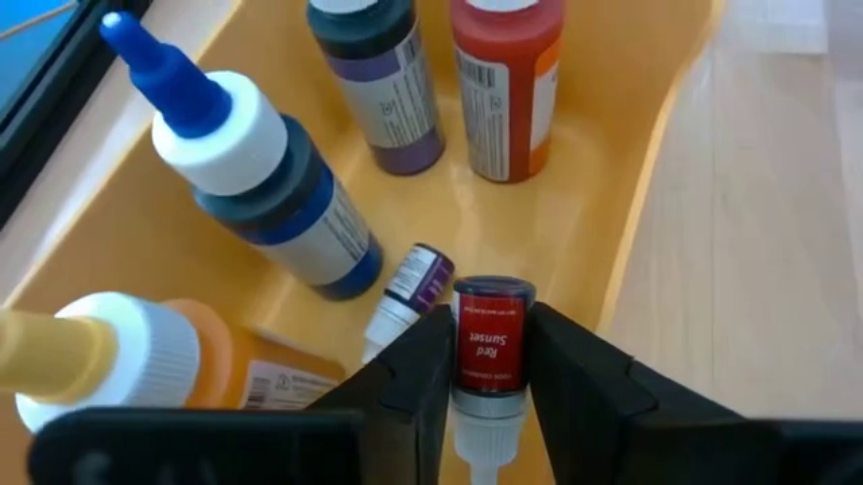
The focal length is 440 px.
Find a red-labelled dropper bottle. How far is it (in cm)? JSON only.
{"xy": [507, 31], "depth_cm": 12.2}
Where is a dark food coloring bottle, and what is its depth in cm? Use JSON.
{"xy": [364, 28], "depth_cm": 12.8}
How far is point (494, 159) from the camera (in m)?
0.17
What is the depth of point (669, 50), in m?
0.14
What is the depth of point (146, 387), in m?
0.08
